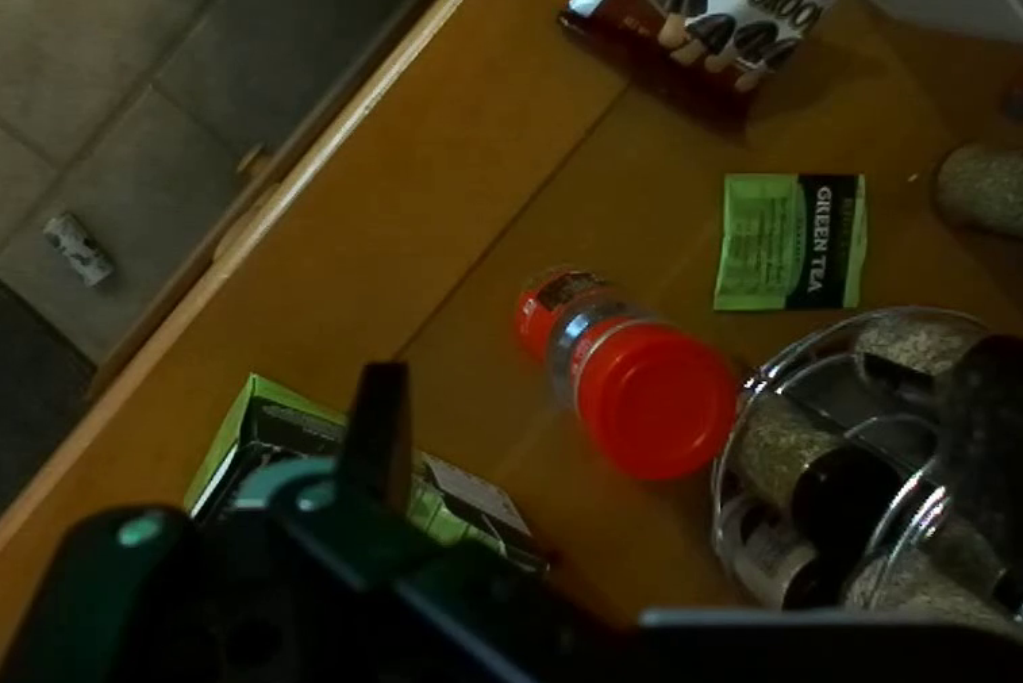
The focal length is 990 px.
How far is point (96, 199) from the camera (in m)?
1.281
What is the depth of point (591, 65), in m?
0.444
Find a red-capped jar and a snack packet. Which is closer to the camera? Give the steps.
Red-capped jar: pixel (639, 378), depth ≈ 34.1 cm
Snack packet: pixel (687, 12), depth ≈ 41.9 cm
Comparison: 34.1 < 41.9
Closer to the camera: red-capped jar
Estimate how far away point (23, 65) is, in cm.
123.6
